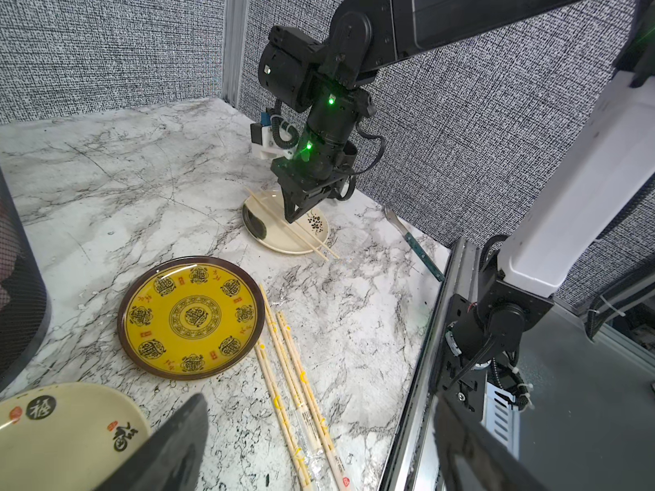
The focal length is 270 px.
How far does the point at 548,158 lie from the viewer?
0.53m

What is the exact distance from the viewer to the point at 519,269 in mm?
302

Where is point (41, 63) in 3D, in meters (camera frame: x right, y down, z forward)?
(-0.457, -0.273, 0.424)

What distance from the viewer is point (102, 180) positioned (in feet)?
1.28

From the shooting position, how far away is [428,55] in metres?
0.54

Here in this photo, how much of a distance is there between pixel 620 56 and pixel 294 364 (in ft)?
1.25

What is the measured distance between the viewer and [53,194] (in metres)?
0.34

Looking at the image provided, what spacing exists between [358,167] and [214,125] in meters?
0.35

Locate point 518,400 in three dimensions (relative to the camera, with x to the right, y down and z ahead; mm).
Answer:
(265, 203, 391)

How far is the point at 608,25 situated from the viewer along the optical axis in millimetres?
432

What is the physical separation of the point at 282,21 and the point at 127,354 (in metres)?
0.70

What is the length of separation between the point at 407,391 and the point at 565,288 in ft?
1.60

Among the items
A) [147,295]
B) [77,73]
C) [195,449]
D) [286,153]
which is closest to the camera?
[195,449]

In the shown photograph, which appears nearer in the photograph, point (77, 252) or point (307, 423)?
point (307, 423)

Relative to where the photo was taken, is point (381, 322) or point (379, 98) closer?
point (381, 322)

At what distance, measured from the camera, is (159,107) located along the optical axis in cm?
57.4

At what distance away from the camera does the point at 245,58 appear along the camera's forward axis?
0.71 m
